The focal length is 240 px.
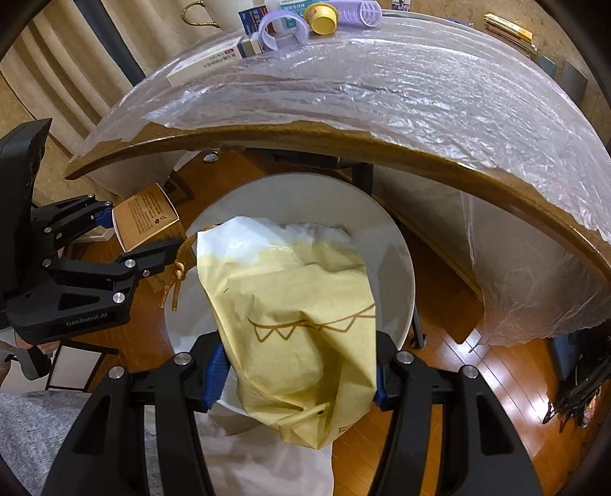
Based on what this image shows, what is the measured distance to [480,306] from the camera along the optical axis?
719mm

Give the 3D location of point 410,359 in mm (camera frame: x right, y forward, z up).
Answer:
(42, 70, -37)

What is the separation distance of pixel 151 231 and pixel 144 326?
124.8 centimetres

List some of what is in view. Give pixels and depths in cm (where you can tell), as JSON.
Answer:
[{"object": "crumpled yellow paper bag", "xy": [298, 324], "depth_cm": 7.1}, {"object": "white bin", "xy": [401, 267], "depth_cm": 20.9}, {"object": "gold box", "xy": [147, 219], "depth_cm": 14.3}, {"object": "gold cord", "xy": [177, 275]}, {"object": "white liner", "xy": [242, 242], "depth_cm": 10.9}]

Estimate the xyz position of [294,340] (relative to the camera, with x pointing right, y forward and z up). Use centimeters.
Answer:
(0.1, 7.2, -2.7)

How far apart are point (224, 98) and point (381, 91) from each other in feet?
0.29

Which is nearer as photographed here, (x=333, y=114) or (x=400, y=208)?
(x=333, y=114)

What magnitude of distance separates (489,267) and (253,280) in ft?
1.87

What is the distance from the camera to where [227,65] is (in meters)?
0.14

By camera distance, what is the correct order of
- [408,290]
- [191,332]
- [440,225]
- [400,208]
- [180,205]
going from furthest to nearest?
1. [180,205]
2. [400,208]
3. [440,225]
4. [191,332]
5. [408,290]

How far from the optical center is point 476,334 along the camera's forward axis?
0.69m

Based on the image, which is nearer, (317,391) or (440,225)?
(317,391)

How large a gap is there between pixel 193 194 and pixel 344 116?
1.43 m

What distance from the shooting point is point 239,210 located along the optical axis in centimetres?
30.2

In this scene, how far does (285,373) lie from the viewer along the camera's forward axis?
74 millimetres

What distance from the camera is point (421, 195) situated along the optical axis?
0.58 meters

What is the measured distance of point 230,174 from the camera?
4.364ft

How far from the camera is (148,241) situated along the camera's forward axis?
137 mm
